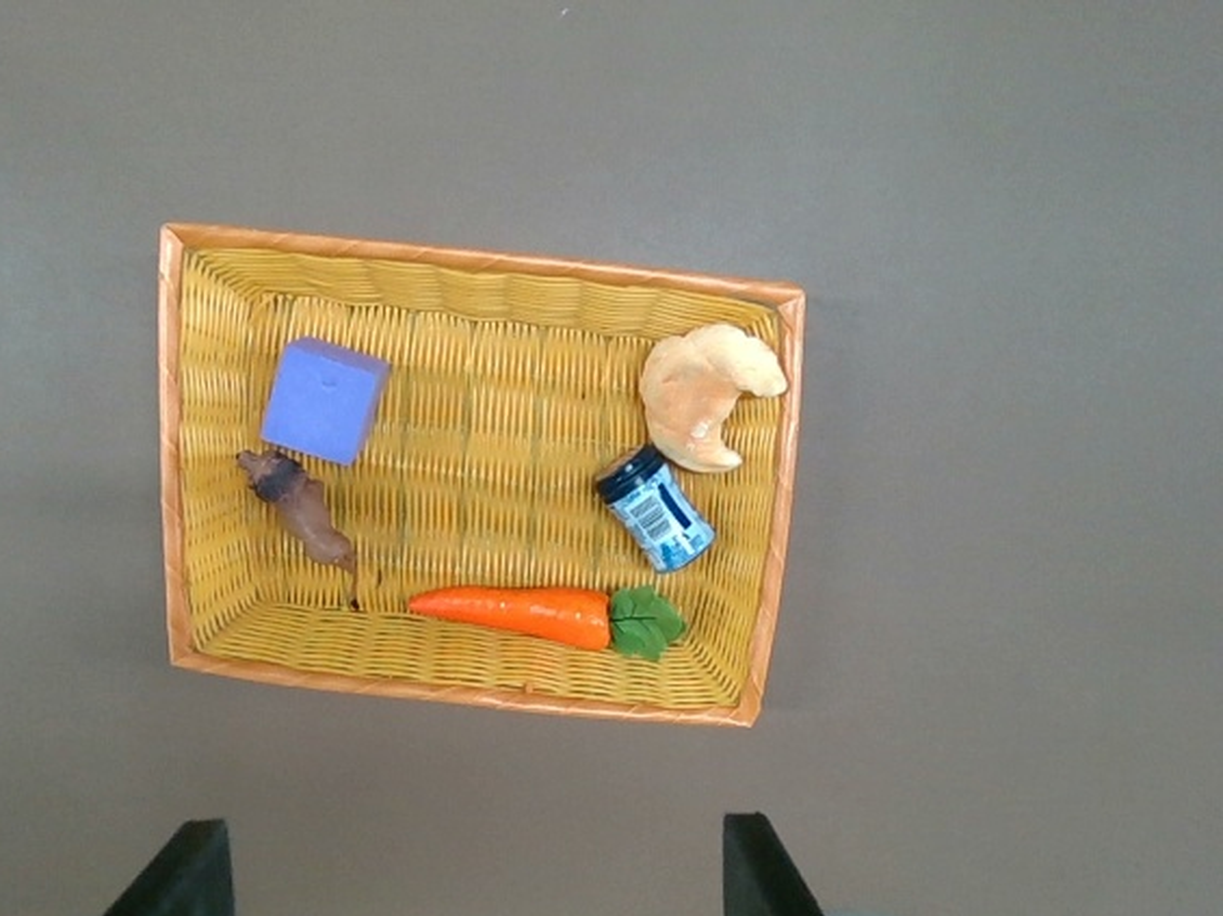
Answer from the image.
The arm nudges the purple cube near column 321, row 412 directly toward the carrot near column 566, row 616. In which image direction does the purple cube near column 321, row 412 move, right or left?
Right
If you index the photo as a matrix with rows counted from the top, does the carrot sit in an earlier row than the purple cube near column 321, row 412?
No
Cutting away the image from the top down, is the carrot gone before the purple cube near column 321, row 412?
No
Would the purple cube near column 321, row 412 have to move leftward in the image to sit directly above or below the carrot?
No
